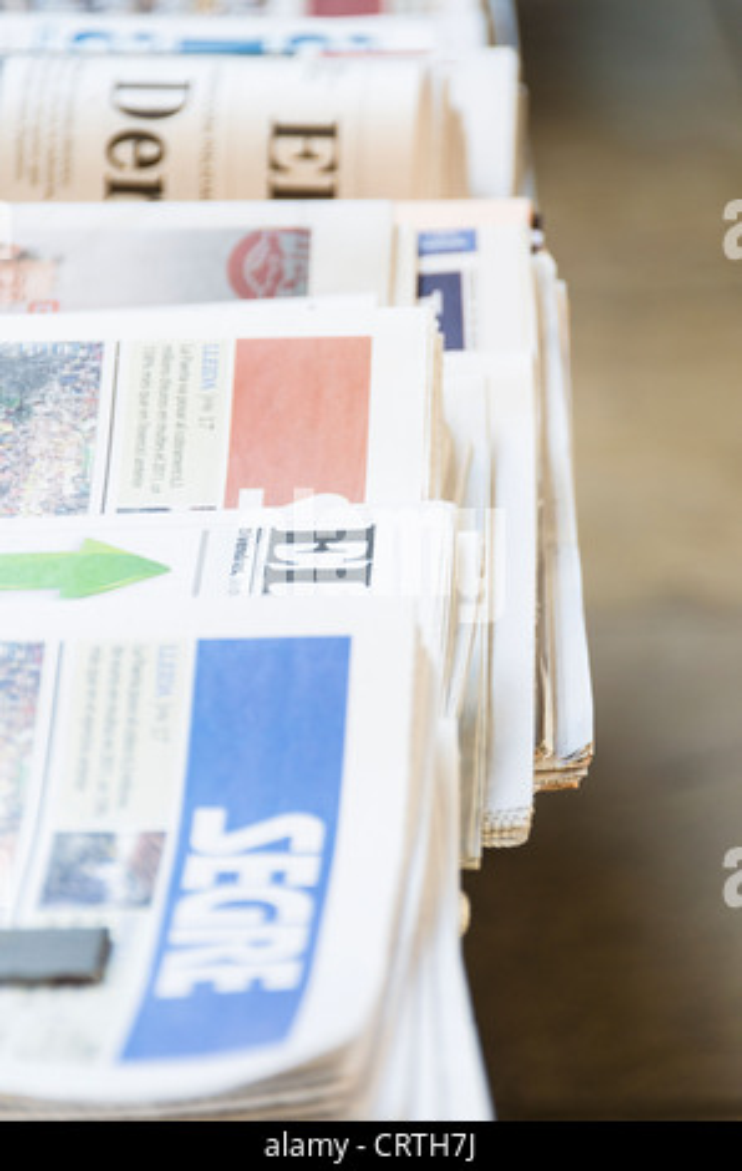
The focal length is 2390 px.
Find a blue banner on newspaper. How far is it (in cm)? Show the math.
Pixel: (247, 848)
Edge pixels: (207, 1052), (292, 639)
Apparent size = √((292 − 207)² + (1052 − 639)²) = 422 px
Real size ≈ 19.0 cm
Distance from the camera = focal length × real size ÷ apparent size = 2390 × 19.0 ÷ 422 = 107.6 cm
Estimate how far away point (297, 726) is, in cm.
110.2
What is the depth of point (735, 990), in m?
1.51
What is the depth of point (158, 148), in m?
1.61
